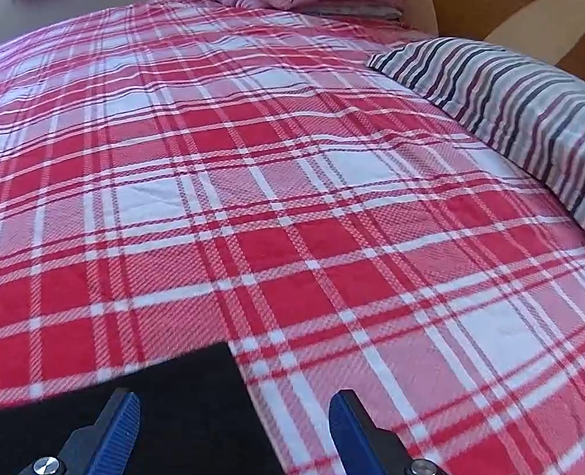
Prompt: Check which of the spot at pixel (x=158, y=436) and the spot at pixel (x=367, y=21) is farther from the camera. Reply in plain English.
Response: It would be the spot at pixel (x=367, y=21).

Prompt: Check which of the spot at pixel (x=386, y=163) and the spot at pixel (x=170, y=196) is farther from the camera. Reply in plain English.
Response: It would be the spot at pixel (x=386, y=163).

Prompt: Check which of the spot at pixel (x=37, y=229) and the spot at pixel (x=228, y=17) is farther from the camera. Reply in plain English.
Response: It would be the spot at pixel (x=228, y=17).

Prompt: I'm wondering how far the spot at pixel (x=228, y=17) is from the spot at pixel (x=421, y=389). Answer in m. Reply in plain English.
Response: My estimate is 0.725m.

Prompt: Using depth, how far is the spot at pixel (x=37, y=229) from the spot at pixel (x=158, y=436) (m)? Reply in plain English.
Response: Just about 0.174m.

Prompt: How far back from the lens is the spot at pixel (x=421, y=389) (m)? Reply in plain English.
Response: I'd estimate 0.156m.

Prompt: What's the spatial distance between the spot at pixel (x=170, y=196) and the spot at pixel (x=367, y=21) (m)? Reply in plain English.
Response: I'd say 0.726m.

